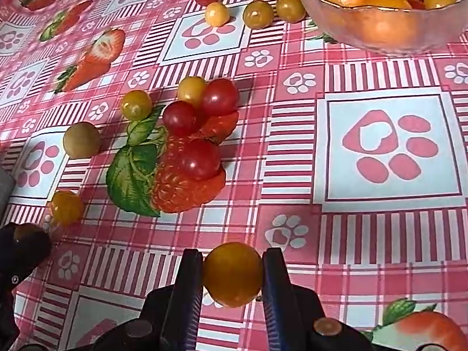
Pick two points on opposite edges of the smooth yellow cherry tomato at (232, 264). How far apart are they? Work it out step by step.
Actual size ≈ 2.3 cm
Opposite edges: (232, 241), (232, 307)
Size in pixels = 307 − 241 = 66 px
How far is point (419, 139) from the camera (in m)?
0.157
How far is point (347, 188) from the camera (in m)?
0.159
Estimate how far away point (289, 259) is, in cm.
15.1
